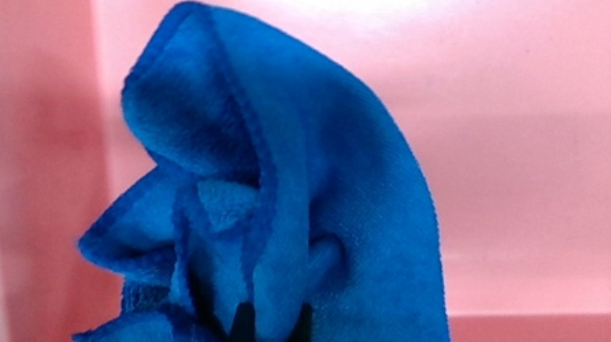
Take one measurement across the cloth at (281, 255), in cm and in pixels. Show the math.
True span ≈ 12.5 cm
Edges: (139, 182), (448, 341)
Apparent span = sqrt((448 - 139)^2 + (341 - 182)^2) = 348 px
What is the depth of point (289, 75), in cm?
17.7
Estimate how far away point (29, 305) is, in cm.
21.2
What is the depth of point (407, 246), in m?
0.183
